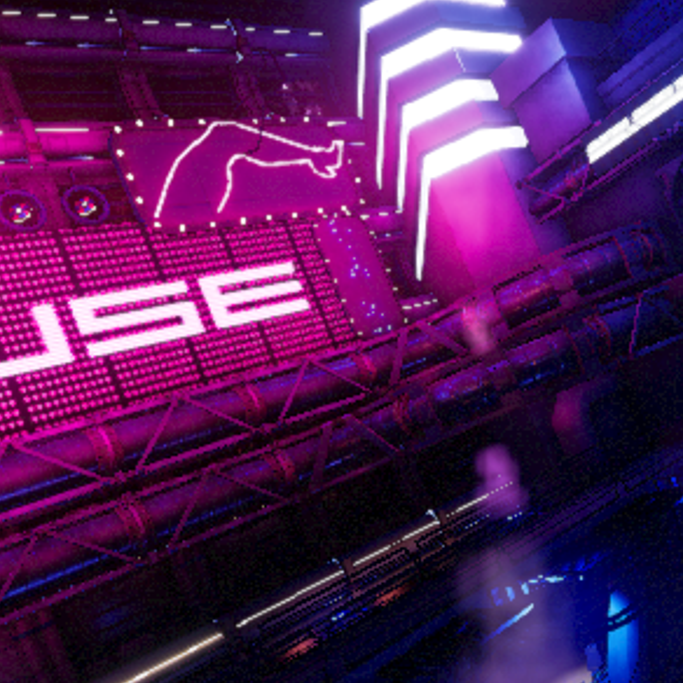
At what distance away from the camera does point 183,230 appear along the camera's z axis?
29715 millimetres

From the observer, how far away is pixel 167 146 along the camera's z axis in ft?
102

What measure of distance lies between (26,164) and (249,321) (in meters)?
9.10

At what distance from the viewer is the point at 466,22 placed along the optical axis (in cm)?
3564

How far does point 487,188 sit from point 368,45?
8.77 meters

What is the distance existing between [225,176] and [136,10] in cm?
1553

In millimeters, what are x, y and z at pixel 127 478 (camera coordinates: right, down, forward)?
(-6308, 4279, 24467)

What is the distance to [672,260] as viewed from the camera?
93.2 ft

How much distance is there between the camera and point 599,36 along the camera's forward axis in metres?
32.7

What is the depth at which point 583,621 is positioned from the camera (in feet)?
103

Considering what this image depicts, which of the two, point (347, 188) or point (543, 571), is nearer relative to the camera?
point (543, 571)

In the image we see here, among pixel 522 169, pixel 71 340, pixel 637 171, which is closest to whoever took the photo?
pixel 71 340

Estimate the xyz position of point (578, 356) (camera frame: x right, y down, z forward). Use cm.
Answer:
(777, 49, 2339)

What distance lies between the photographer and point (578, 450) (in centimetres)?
2776

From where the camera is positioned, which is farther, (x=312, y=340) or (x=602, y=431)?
(x=312, y=340)

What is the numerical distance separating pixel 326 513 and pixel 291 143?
15763mm

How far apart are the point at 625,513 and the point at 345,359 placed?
13.5 meters

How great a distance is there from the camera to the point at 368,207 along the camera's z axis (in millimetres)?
37201

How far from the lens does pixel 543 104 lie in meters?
32.6

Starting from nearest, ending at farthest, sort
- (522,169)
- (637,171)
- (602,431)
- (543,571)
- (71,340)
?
(543,571)
(71,340)
(602,431)
(637,171)
(522,169)

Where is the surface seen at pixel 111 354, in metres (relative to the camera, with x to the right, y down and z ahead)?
(-7.41, 0.53, 27.14)

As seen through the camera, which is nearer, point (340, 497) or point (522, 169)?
point (340, 497)

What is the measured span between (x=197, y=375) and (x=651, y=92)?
1969cm
